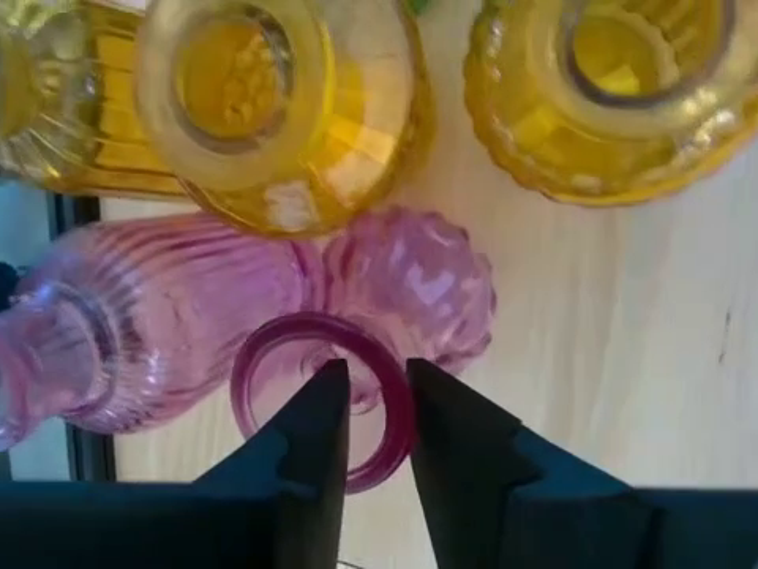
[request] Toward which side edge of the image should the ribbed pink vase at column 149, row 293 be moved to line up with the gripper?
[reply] Right.
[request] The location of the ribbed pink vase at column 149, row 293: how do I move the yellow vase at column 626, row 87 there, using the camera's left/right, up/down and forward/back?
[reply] 97mm left / 36mm down / 45mm forward.
